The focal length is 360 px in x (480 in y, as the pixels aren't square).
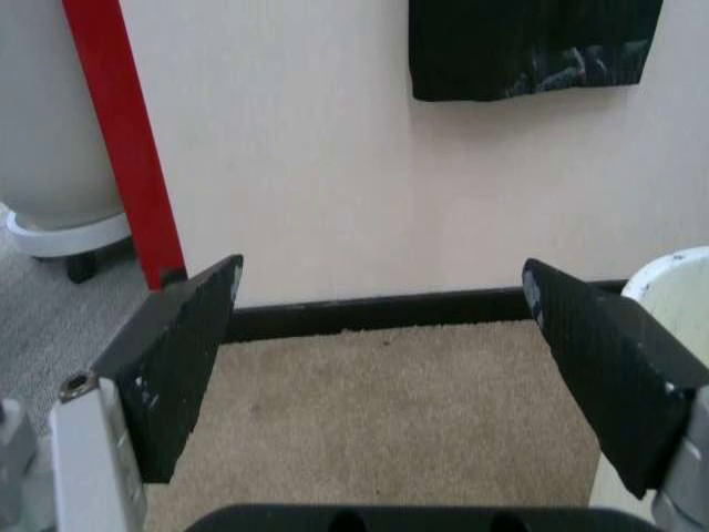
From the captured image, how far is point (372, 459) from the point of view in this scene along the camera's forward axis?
491 mm

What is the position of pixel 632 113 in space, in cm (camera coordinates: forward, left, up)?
(51.8, -40.6, 16.8)

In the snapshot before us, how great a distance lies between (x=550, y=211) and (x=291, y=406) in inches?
18.67

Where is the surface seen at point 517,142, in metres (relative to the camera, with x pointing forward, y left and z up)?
(0.534, -0.247, 0.140)

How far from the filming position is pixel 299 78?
19.53 inches

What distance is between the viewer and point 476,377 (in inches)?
22.54

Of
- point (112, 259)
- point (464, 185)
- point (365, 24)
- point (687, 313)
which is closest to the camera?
point (687, 313)

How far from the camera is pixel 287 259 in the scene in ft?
1.997

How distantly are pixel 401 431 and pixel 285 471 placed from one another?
0.552ft

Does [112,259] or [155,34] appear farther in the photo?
[112,259]

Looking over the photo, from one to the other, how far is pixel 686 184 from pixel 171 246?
923 millimetres

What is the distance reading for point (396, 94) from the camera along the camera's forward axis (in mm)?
506

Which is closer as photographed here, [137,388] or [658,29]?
[137,388]

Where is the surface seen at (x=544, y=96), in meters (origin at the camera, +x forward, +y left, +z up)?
(0.509, -0.274, 0.183)

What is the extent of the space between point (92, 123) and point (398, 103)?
631 mm

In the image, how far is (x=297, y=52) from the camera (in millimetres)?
483

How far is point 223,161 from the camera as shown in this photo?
1.774 ft

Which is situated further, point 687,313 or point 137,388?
point 687,313

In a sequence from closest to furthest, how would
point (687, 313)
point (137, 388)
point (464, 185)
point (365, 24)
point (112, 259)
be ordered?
point (137, 388)
point (687, 313)
point (365, 24)
point (464, 185)
point (112, 259)

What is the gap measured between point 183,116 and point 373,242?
12.62 inches

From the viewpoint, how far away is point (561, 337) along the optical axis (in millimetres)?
105

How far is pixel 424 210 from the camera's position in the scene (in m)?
0.576

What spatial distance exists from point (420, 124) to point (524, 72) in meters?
0.142
